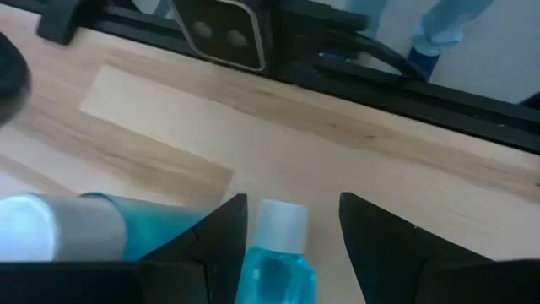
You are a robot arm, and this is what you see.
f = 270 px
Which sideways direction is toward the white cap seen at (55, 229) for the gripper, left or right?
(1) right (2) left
2
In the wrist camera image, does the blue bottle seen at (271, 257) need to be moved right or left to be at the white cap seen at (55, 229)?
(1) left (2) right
1
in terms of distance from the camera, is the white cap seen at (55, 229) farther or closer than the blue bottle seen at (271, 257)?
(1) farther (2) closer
2
